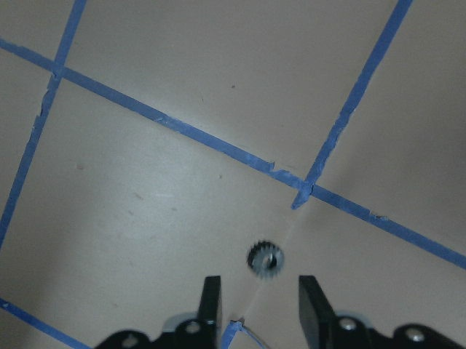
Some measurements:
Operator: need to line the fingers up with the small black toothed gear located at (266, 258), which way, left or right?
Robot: From what I can see, right.
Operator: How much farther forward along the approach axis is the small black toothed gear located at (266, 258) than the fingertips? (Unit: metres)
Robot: About 0.136 m along the axis.
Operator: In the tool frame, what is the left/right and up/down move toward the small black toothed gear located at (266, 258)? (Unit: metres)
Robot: Go 0.016 m right and 0.032 m down.
